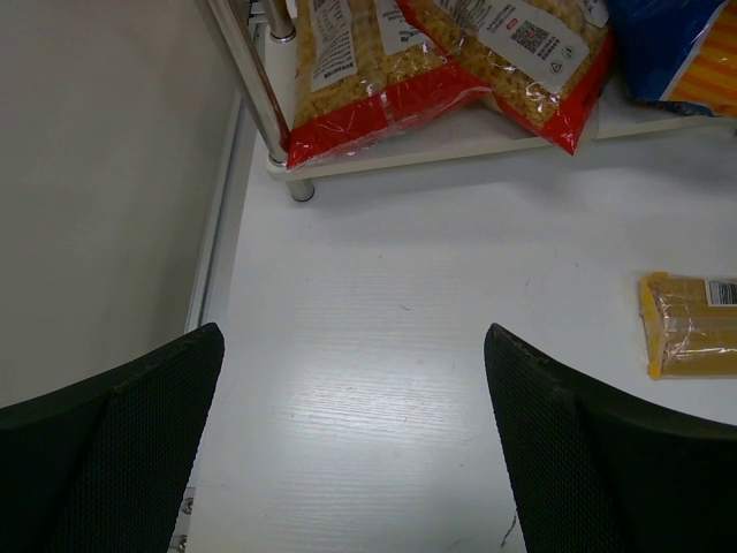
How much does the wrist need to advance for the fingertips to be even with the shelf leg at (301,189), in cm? 28.5 cm
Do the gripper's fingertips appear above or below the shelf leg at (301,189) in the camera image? Below
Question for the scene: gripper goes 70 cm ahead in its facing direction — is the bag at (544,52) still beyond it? No
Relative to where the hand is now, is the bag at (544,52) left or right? Right
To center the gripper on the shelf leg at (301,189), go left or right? Left
